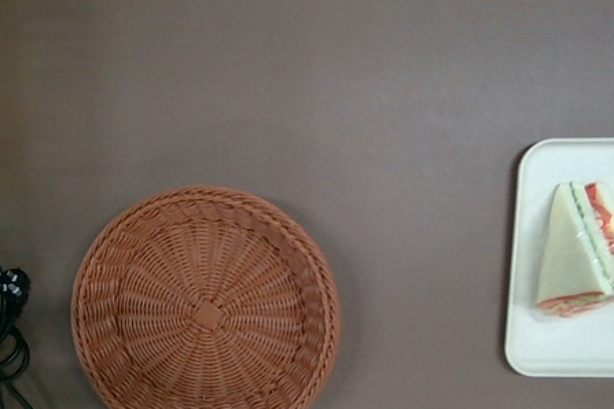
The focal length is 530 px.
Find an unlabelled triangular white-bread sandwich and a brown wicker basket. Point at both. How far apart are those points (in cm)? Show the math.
Unlabelled triangular white-bread sandwich: pixel (587, 272), depth ≈ 54.6 cm
Brown wicker basket: pixel (205, 295), depth ≈ 62.0 cm
Difference across the image ≈ 40.1 cm
Depth difference = 62.0 − 54.6 = 7.4 cm
Total distance = √(difference across the image² + depth difference²) = √(40.1² + 7.4²) = 40.8 cm
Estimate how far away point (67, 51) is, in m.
0.591
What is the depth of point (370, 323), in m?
0.621
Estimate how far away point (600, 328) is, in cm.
60.3
